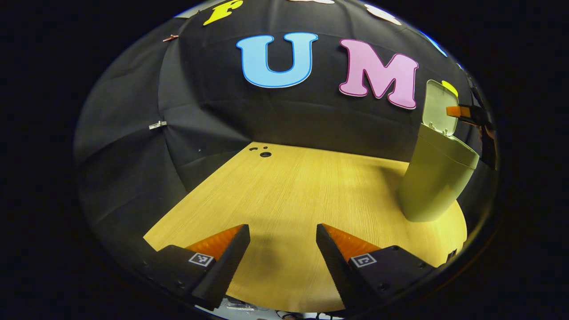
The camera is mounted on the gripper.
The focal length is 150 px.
Query: In three-dimensional space, how far apart are the wooden bench @ (289, 186) and the surface at (190, 253)?
A. 0.188 meters B. 1.665 meters C. 0.389 meters D. 0.805 meters
Result: C.
Query: Find the distance between the surface at (301, 102) and the surface at (317, 63).
A. 0.128 meters B. 0.205 meters
Result: B.
Query: Who's farther from the camera here, the surface at (190, 253) or the wooden bench @ (289, 186)?
A. the surface at (190, 253) B. the wooden bench @ (289, 186)
Result: B.
Query: Give me the depth of the surface at (210, 82).
A. 0.960 meters B. 0.504 meters
Result: B.
Query: Is the surface at (289, 199) less than 0.6 meters out from the lens?
A. No B. Yes
Result: B.
Query: Would you say the surface at (352, 186) or the surface at (192, 107) is farther from the camera?
A. the surface at (352, 186) B. the surface at (192, 107)
Result: B.
Query: dist the surface at (289, 199) to the surface at (210, 82)?
A. 0.307 meters B. 0.141 meters C. 0.668 meters
Result: C.
Query: depth from camera for the surface at (301, 102)
A. 0.528 meters B. 0.250 meters
Result: A.
